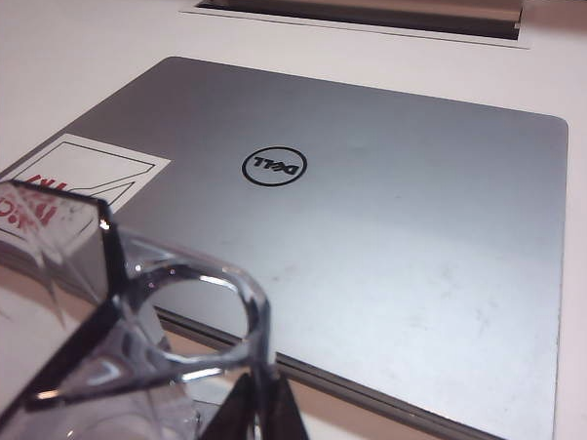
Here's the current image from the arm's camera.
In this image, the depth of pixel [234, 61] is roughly 43.2 centimeters.
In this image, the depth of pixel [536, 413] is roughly 15.7 centimeters.
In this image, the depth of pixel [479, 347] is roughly 17.7 centimeters.
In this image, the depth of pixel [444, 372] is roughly 17.1 centimeters.
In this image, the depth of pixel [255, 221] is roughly 23.8 centimeters.
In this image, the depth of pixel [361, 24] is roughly 47.6 centimeters.
